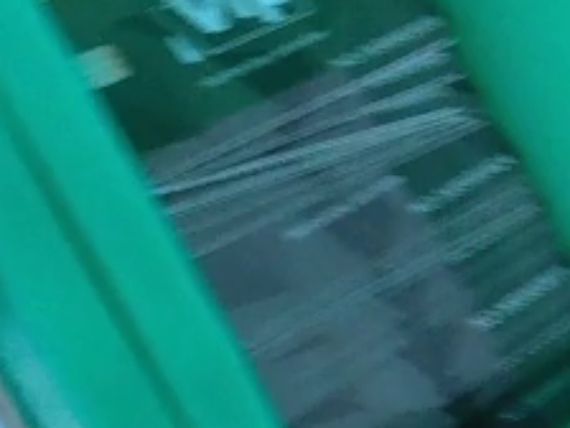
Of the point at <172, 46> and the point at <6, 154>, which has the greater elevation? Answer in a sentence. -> It's the point at <6, 154>.
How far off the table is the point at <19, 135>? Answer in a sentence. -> Its height is 6.2 cm.
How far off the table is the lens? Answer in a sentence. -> The camera is at 19.7 cm.
